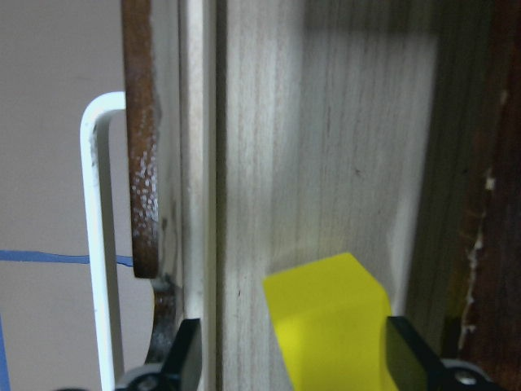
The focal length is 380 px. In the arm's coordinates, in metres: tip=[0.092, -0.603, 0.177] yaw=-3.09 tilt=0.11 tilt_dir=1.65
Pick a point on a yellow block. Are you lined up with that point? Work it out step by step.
Yellow block: pixel (326, 318)
Spot straight below the gripper: (289, 317)
Offset right in the picture ≈ 0.016 m
Offset up in the picture ≈ 0.001 m
Picture right, in the arm's axes = (cos(yaw), sin(yaw)) = (cos(-3.09), sin(-3.09)) = (-0.999, -0.052)
Picture up, in the arm's axes = (-sin(yaw), cos(yaw)) = (0.052, -0.999)
Move = offset right * picture right + offset up * picture up = 0.016 * (-0.999, -0.052) + 0.001 * (0.052, -0.999) = (-0.016, -0.002) m
New position = tip + move = (0.092, -0.603) + (-0.016, -0.002) = (0.076, -0.605) m
Distance to move = sqrt((-0.016)^2 + (-0.002)^2) = 0.016 m
Lined up (within 0.02 m)? 0.016 < 0.02, so yes
